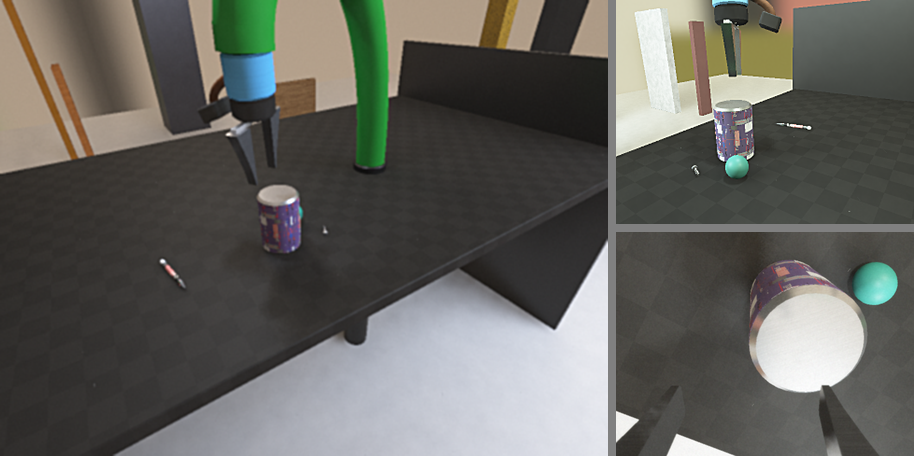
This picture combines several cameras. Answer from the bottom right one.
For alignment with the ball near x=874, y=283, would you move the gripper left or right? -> right
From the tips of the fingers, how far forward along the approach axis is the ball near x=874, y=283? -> 0.130 metres
